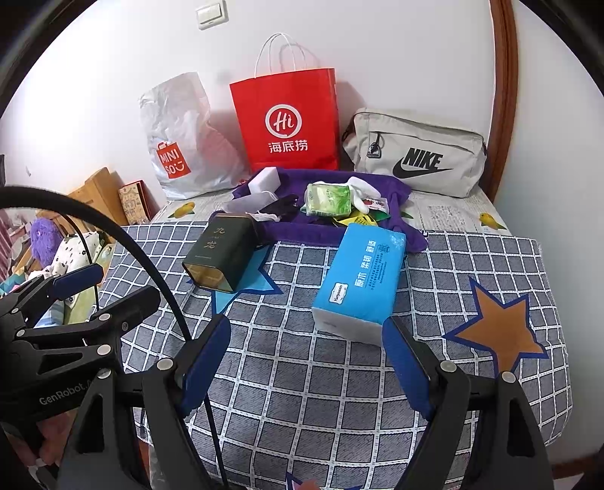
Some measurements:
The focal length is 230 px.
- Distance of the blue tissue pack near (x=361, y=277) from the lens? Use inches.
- 10.5 inches
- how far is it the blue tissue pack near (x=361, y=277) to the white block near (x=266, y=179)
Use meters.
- 0.328 meters
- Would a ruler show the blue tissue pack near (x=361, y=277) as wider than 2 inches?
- Yes
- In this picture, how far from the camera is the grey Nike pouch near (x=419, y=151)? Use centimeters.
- 43.4 centimeters
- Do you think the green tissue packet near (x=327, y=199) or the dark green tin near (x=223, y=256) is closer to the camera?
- The dark green tin
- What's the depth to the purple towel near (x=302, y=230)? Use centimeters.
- 38.2 centimeters
